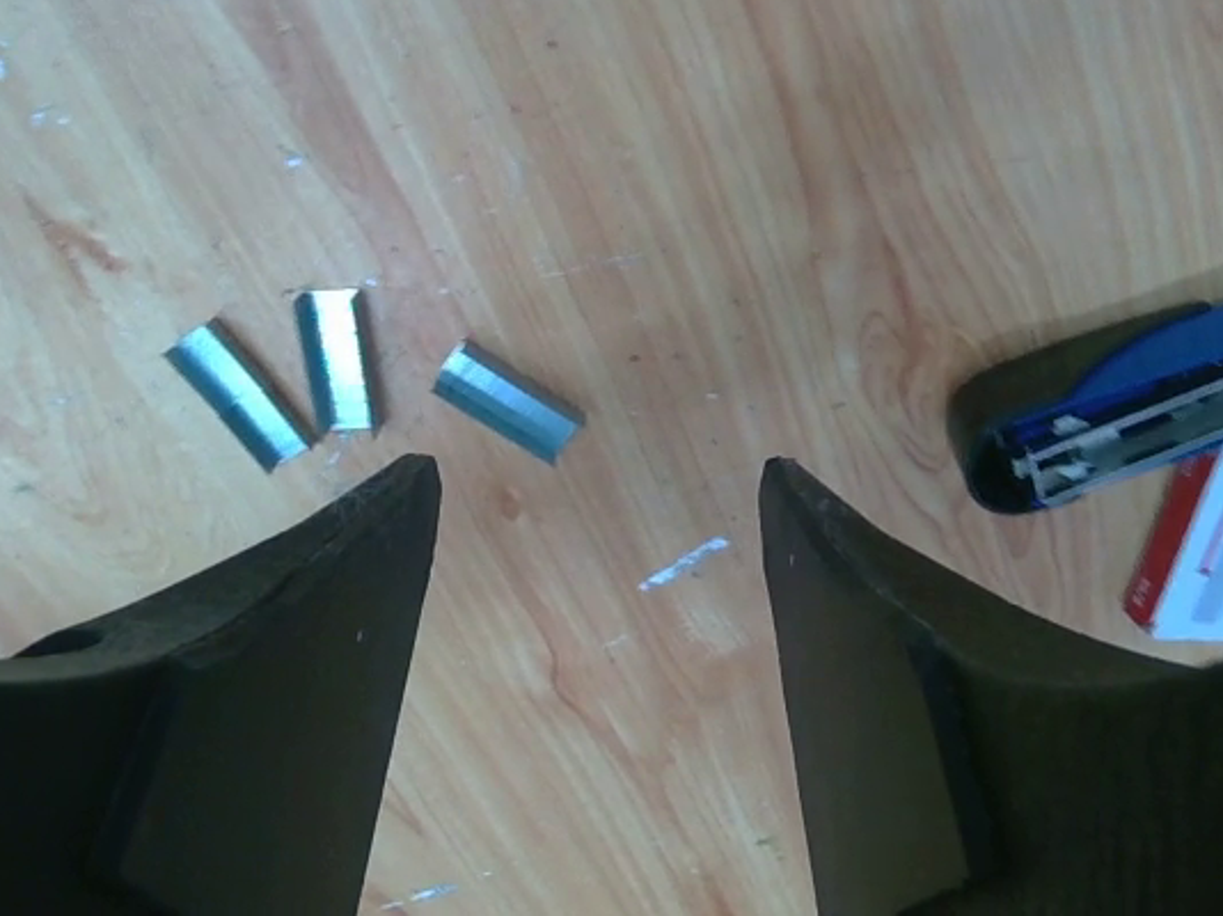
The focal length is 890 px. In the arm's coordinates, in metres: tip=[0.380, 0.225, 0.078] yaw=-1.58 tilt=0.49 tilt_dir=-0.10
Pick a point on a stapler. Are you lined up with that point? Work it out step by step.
Stapler: at (1127, 399)
Spot straight below the gripper: (593, 347)
Gap right in the image ≈ 0.113 m
Gap up in the image ≈ -0.004 m
Image right, in the arm's axes = (cos(yaw), sin(yaw)) = (cos(-1.58), sin(-1.58)) = (-0.009, -1.000)
Image up, in the arm's axes = (-sin(yaw), cos(yaw)) = (1.000, -0.009)
Move = gap right · image right + gap up · image up = 0.113 · (-0.009, -1.000) + (-0.004) · (1.000, -0.009) = (-0.005, -0.113) m
New position = tip + move = (0.380, 0.225) + (-0.005, -0.113) = (0.375, 0.112) m
Distance to move = √((-0.005)² + (-0.113)²) = 0.113 m
Lined up (within 0.02 m)? 0.113 ≥ 0.02, so no
